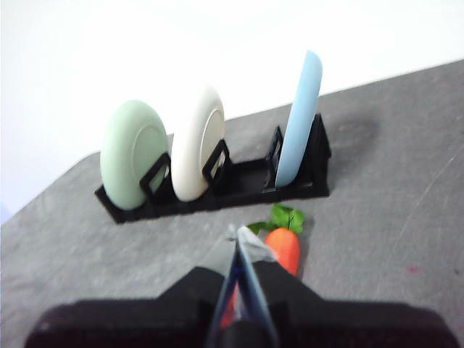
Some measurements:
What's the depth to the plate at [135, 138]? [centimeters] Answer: 55.2cm
